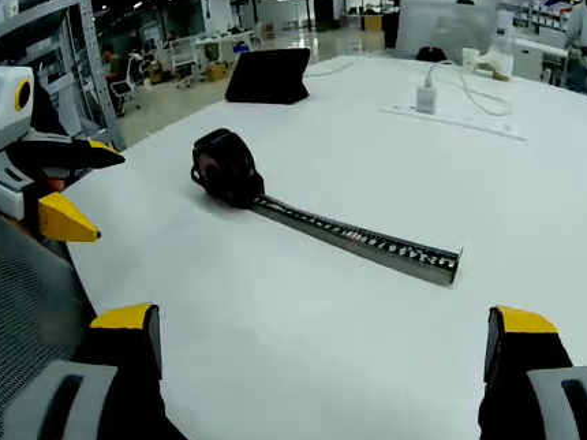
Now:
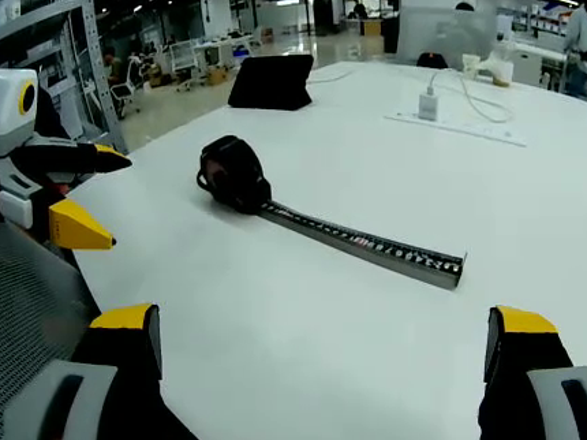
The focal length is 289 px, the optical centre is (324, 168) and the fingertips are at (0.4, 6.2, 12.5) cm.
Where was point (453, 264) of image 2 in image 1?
[449, 260]
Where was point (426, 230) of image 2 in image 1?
[421, 224]
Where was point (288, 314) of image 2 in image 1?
[279, 310]
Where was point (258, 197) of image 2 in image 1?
[250, 191]
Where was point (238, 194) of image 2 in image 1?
[229, 188]
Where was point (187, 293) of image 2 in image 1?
[181, 288]
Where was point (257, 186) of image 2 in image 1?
[249, 180]
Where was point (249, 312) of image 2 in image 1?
[239, 307]
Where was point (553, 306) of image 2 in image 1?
[553, 305]
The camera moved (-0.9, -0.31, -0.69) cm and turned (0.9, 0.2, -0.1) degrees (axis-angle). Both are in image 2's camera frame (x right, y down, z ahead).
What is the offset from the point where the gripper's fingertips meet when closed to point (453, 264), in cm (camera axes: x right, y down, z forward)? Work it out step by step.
Match in image 1: (449, 260)
Lens distortion: too large to triangulate
Estimated depth ≈ 23.1 cm
Right of the camera ≈ 11.6 cm
Down from the camera ≈ 8.6 cm
From the fingertips = (right, down, depth) - fingertips = (11.6, 8.6, 23.1) - (0.4, 6.2, 12.5) = (11.2, 2.4, 10.6) cm
Between the fingers? no
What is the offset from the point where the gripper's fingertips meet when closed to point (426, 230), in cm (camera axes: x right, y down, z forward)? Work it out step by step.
Match in image 1: (421, 224)
Lens distortion: small
With the camera's turn undone = (421, 224) rotated by (-0.9, -0.2, 0.1) degrees = (420, 229)
Disparity in x = 420 - 426 = -6 px, too small to triangulate
Estimated depth ≈ 29.3 cm
Right of the camera ≈ 10.9 cm
Down from the camera ≈ 6.6 cm
From the fingertips = (right, down, depth) - fingertips = (10.9, 6.6, 29.3) - (0.4, 6.2, 12.5) = (10.5, 0.4, 16.8) cm
Between the fingers? no
